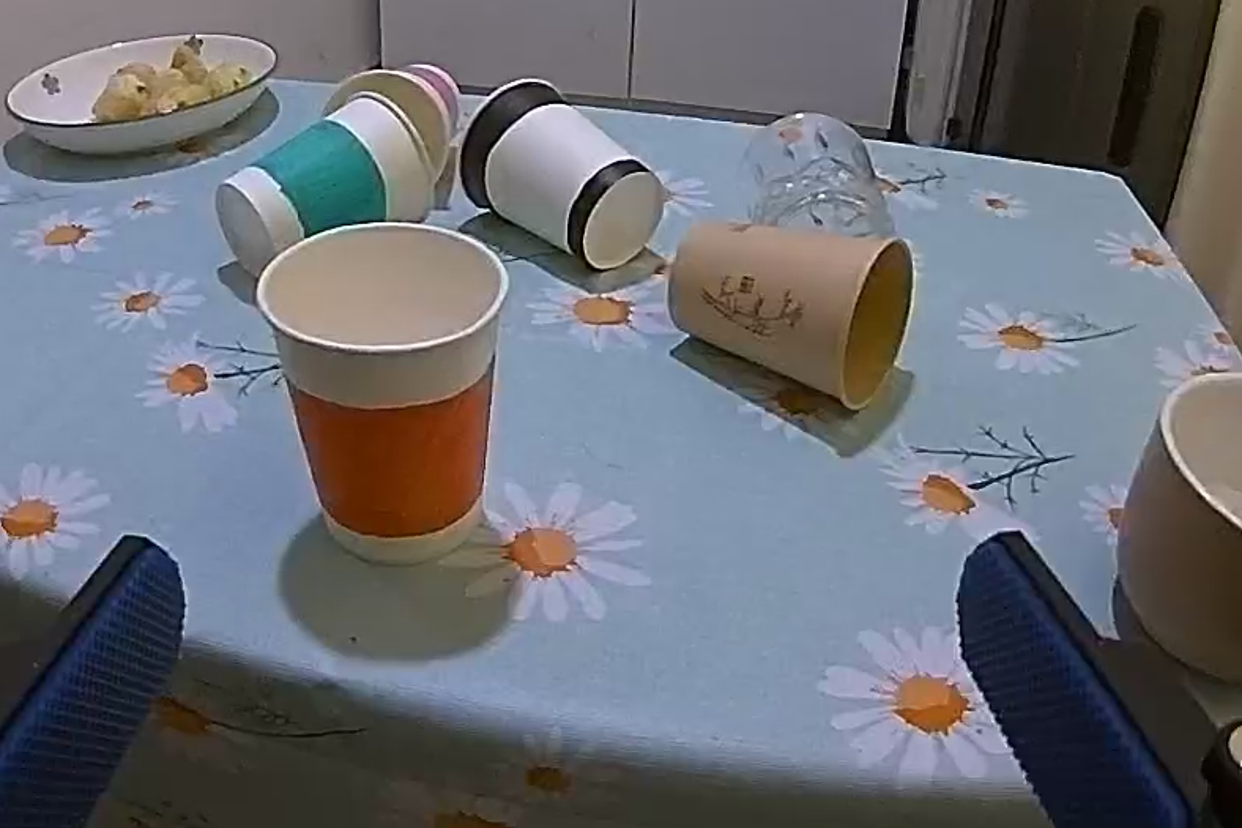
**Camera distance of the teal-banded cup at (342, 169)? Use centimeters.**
44.9

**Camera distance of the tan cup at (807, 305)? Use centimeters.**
35.7

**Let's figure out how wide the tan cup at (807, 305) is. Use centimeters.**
5.6

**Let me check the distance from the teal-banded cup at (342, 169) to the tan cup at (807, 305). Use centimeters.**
22.6

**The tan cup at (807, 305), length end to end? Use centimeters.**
10.3

